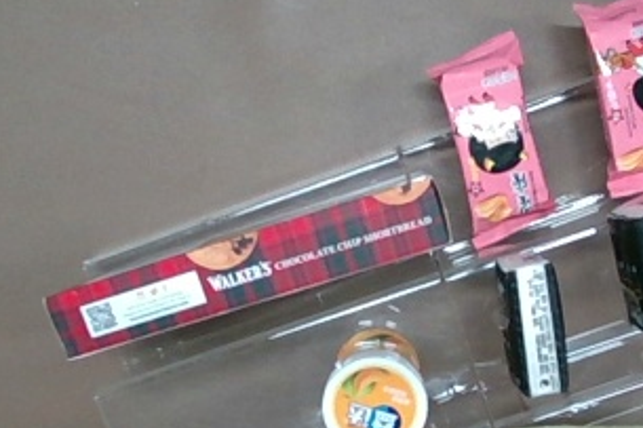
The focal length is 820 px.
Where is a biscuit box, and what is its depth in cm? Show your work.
Position in the image: (391, 226)
Opposite edges: (56, 329), (443, 208)
Apparent size = √((443 − 56)² + (329 − 208)²) = 405 px
True size ≈ 23.8 cm
Depth = focal length × true size / apparent size = 820 × 23.8 / 405 = 48.2 cm
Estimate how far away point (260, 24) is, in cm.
55.3
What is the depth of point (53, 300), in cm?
47.6
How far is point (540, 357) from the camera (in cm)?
44.5
